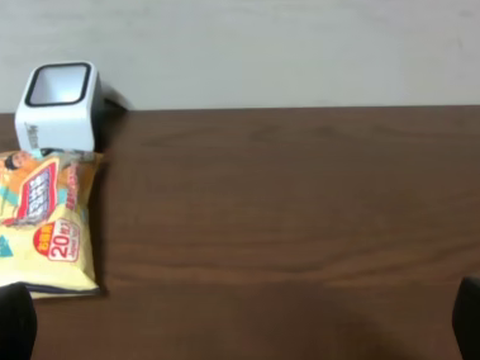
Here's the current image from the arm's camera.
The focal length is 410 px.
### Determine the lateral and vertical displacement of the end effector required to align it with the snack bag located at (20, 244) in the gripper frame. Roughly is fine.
16 cm left, 10 cm down

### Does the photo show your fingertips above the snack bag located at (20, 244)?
no

